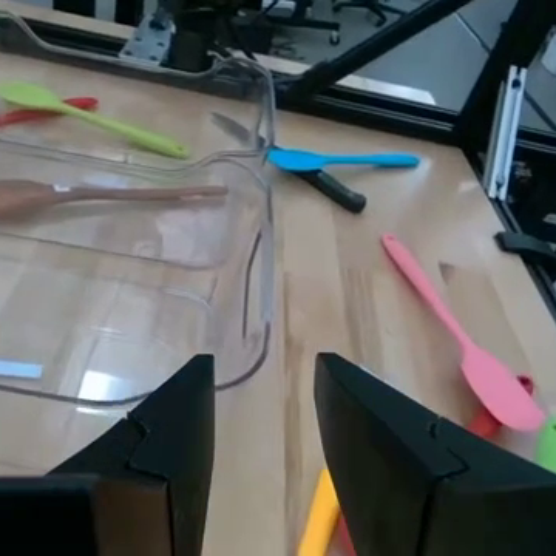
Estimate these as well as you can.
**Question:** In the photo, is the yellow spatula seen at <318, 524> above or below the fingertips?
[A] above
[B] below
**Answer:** B

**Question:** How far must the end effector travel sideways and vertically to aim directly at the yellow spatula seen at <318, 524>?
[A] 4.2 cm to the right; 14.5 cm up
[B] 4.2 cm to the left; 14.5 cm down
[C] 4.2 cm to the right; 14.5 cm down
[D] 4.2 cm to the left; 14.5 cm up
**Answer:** C

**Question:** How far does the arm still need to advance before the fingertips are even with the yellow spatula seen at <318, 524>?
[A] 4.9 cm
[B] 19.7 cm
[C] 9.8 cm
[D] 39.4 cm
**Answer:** C

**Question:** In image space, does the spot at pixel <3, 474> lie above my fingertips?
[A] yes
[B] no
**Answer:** B

